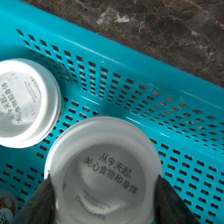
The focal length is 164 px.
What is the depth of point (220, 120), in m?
0.117
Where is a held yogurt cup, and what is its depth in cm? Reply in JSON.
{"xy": [99, 143], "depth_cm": 9.1}
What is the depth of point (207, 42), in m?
0.215
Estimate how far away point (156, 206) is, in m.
0.092
